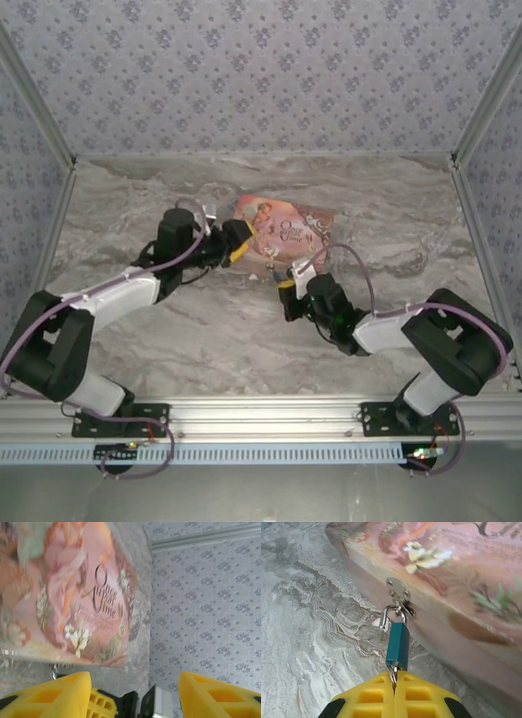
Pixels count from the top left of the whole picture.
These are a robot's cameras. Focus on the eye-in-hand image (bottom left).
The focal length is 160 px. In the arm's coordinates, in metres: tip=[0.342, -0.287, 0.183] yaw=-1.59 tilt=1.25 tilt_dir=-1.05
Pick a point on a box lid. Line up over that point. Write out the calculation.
Box lid: pixel (77, 591)
Going straight down, the gripper lands at: (37, 667)
Offset right in the image: about 0.041 m
Offset up in the image: about 0.069 m
Image right, in the arm's axes = (cos(yaw), sin(yaw)) = (cos(-1.59), sin(-1.59)) = (-0.019, -1.000)
Image up, in the arm's axes = (-sin(yaw), cos(yaw)) = (1.000, -0.019)
Move = offset right * image right + offset up * image up = 0.041 * (-0.019, -1.000) + 0.069 * (1.000, -0.019) = (0.068, -0.042) m
Target = tip + move = (0.342, -0.287) + (0.068, -0.042) = (0.410, -0.329) m
Length of the move = sqrt(0.068^2 + (-0.042)^2) = 0.080 m
Lined up to begin with (within 0.02 m)? 0.080 >= 0.02, so no
